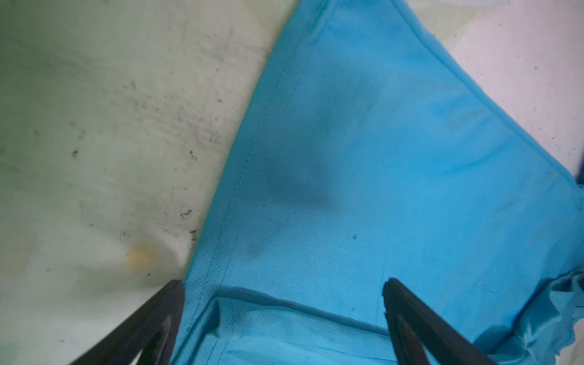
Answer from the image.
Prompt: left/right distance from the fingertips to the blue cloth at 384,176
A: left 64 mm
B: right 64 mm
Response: B

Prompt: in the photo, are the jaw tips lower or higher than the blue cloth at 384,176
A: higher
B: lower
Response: B

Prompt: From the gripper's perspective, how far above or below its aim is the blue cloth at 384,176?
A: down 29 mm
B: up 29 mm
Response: B

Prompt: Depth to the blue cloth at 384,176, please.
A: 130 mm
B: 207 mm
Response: A

